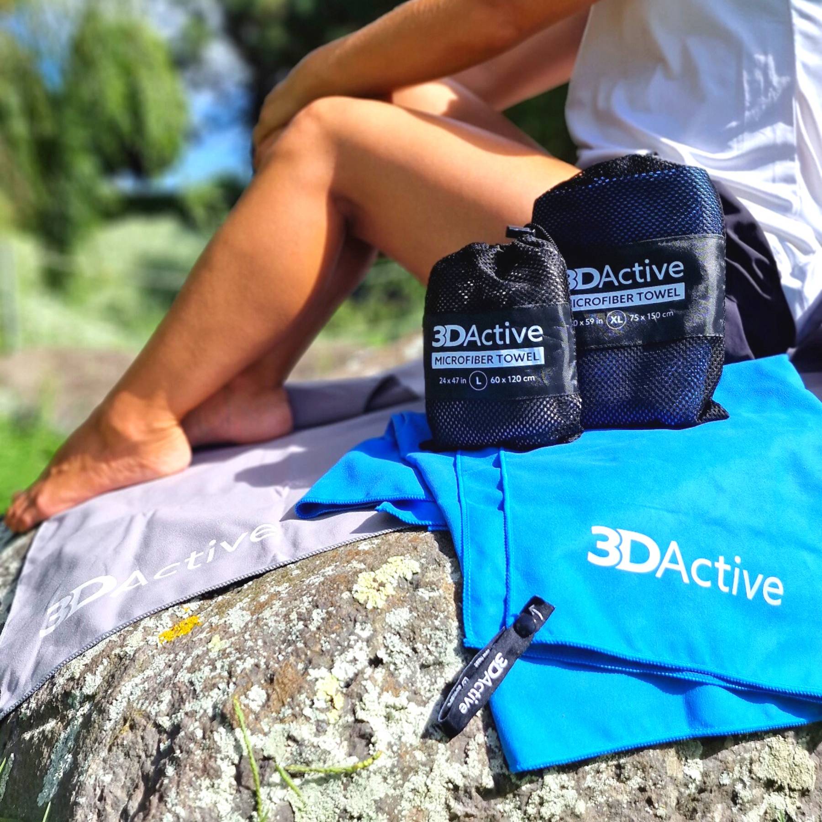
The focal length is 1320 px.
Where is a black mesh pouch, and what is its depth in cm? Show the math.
Position in the image: (644, 290)
Endpoints: (626, 157), (661, 426)
Apparent size = √((661 - 626)² + (426 - 157)²) = 271 px
True size ≈ 21.2 cm
Depth = focal length · true size / apparent size = 1320 · 21.2 / 271 = 103.3 cm
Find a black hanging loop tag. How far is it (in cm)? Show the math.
Position in the image: (491, 667)
Endpoints: (443, 731), (543, 600)
Apparent size = √((543 - 443)² + (731 - 600)²) = 165 px
True size ≈ 11.3 cm
Depth = focal length · true size / apparent size = 1320 · 11.3 / 165 = 90.4 cm
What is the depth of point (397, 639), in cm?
93.2
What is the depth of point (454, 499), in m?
0.992
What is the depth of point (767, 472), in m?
1.014
